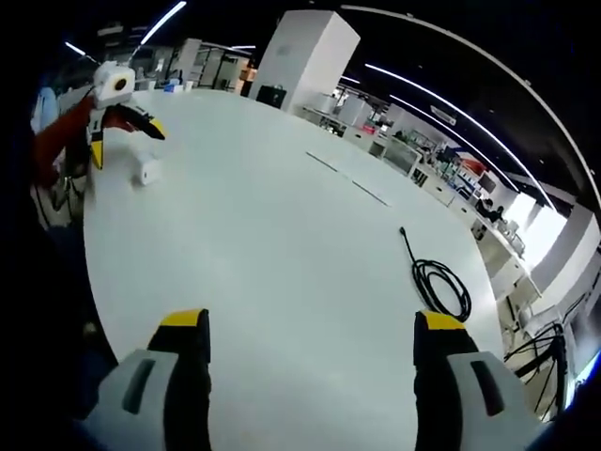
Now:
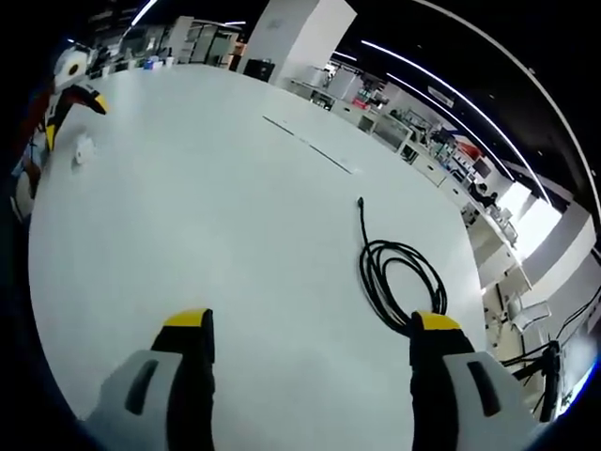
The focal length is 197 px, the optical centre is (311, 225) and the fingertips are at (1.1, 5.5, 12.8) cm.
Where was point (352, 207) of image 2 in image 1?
[396, 235]
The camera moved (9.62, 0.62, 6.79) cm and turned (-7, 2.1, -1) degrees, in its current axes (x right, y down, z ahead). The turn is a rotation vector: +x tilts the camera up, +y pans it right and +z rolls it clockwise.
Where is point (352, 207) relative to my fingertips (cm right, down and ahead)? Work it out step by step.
In image 1: (396, 235)
Lens distortion: too large to triangulate
Depth by eye ≈ 32.2 cm
Right of the camera = (x - centre x) · depth / focal length = (352 - 311) · 32.2 / 197 = 6.7 cm
Down from the camera = (y - centre y) · depth / focal length = (207 - 225) · 32.2 / 197 = -2.9 cm
Offset = (right, down, depth) - fingertips = (6.7, -2.9, 32.2) - (1.1, 5.5, 12.8) = (5.6, -8.4, 19.4) cm
Would closing now pinch that exact spot? no
